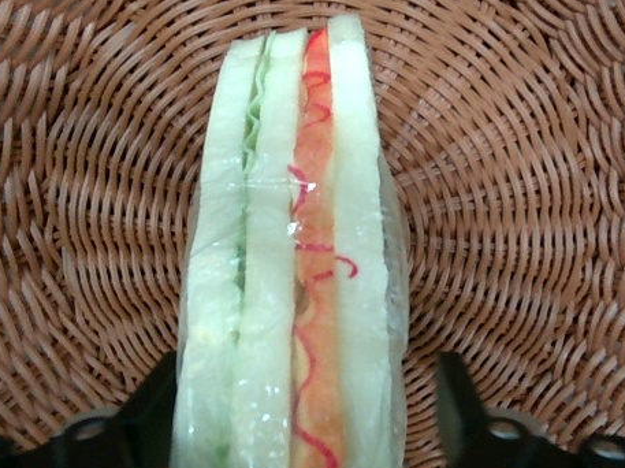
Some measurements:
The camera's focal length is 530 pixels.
Query: Under 10 cm from my fingertips to the sandwich at 291,290?
a. No
b. Yes
Result: b
Query: Does the basket at 572,138 lie on the left-hand or right-hand side of the gripper?
a. left
b. right
Result: b
Query: How far past the fingertips, in the pointing direction, is the basket at 572,138?
a. 2.9 cm
b. 4.7 cm
c. 1.8 cm
Result: b
Query: The basket at 572,138 - up or down from the tool axis in the wrist image?
a. down
b. up
Result: b
